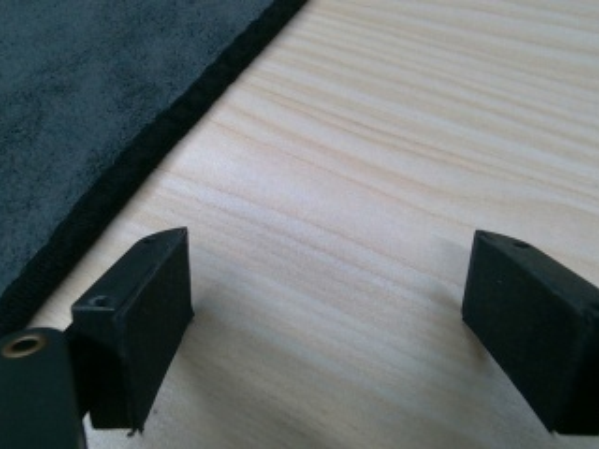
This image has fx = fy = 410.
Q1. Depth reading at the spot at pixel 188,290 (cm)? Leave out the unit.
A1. 9.3

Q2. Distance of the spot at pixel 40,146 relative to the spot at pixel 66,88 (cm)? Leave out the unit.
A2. 3.8

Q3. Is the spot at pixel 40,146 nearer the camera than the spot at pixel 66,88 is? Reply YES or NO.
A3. YES

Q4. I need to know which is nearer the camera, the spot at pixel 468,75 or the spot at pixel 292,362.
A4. spot at pixel 292,362

